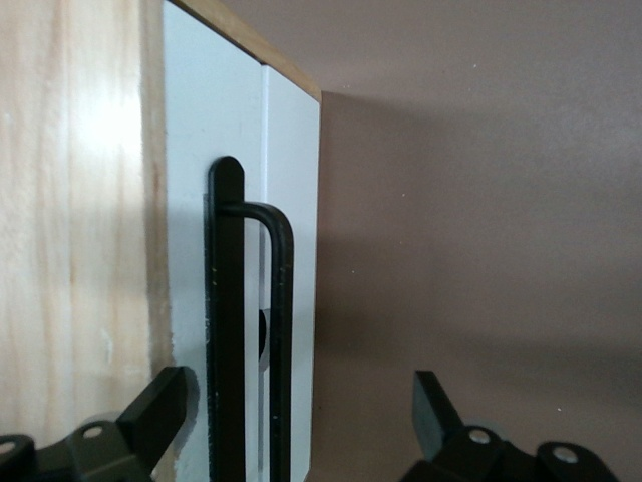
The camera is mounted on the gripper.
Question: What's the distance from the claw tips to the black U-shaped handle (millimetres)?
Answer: Roughly 87 mm.

